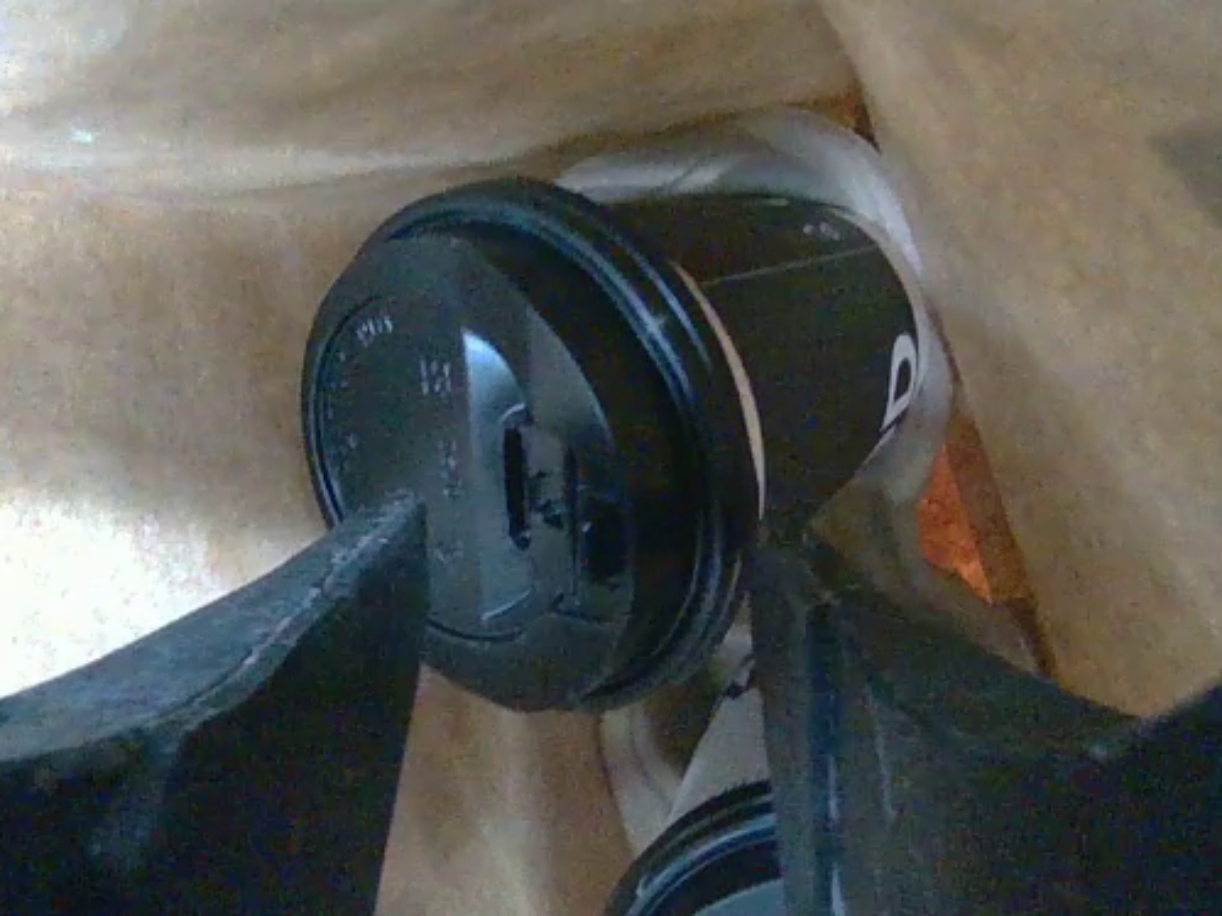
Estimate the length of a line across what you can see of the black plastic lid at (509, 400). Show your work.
Actual span ≈ 7.6 cm
Edges: (420, 204), (642, 693)
Span in the image = √((642 - 420)² + (693 - 204)²) = 537 px
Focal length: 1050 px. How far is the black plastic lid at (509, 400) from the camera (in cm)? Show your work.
Distance = focal length × actual span / span in the image = 1050 × 7.6 / 537 = 14.9 cm
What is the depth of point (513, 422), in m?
0.145
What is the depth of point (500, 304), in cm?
14.2
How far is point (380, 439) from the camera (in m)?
0.160
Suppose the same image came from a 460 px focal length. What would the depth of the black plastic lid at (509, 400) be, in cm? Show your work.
Distance = focal length × actual span / span in the image = 460 × 7.6 / 537 = 6.5 cm
